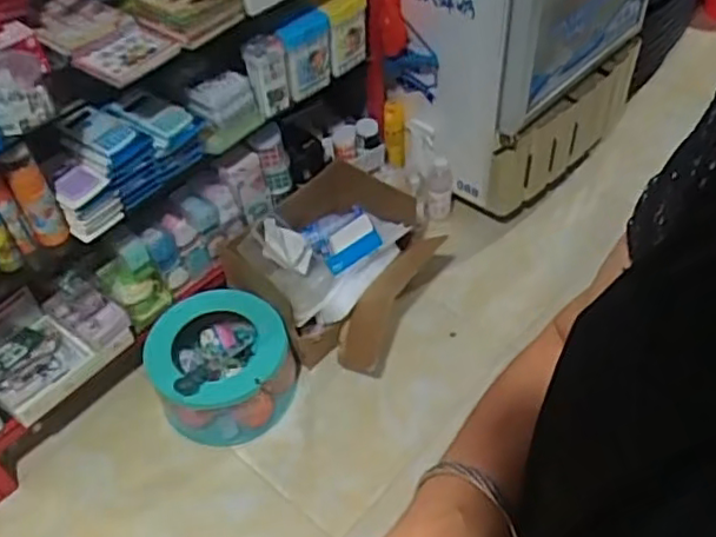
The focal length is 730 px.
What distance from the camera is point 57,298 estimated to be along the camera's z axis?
1426mm

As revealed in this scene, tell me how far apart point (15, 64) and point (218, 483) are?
0.843 metres

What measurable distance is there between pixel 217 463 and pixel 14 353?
44.9 cm

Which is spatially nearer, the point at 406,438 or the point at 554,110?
the point at 406,438

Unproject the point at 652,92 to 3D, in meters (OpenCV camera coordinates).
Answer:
(0.934, -0.558, 2.326)

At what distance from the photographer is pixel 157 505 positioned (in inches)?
54.74

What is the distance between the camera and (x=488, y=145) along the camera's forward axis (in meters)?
1.819

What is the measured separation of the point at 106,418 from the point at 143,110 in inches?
25.34

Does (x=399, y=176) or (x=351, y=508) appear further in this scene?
(x=399, y=176)

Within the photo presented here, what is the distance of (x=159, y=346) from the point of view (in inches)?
58.33

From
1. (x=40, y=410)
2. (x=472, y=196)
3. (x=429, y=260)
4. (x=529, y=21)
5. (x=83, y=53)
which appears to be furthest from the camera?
(x=472, y=196)

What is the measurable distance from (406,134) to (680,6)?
1.083 m

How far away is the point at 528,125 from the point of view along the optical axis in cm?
171.5

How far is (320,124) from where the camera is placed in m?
1.777

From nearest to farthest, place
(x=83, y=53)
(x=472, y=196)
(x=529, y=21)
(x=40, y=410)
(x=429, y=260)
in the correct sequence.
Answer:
(x=83, y=53)
(x=40, y=410)
(x=529, y=21)
(x=429, y=260)
(x=472, y=196)

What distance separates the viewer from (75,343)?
4.679 ft

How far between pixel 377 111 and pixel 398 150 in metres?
0.114

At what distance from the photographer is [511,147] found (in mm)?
1708

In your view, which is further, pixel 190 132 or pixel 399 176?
pixel 399 176

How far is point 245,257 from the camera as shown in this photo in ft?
5.052

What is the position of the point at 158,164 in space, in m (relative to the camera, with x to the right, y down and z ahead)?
(-0.373, -0.195, 1.354)

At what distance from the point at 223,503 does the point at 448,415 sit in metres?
0.484

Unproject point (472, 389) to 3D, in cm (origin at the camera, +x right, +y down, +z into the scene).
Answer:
(24.5, 25.8, 156.2)
